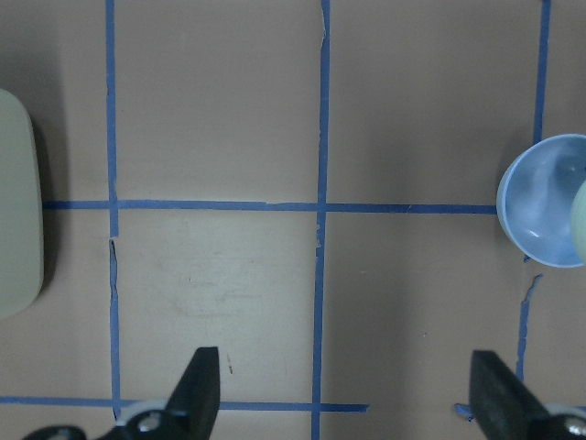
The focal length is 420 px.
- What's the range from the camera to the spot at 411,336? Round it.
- 51 centimeters
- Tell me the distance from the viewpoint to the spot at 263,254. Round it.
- 50 centimeters
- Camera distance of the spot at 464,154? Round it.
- 49 centimeters
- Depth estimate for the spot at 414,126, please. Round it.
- 49 centimeters
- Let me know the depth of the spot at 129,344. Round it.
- 52 centimeters
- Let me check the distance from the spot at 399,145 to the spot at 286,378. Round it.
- 31 centimeters
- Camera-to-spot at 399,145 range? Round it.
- 49 centimeters
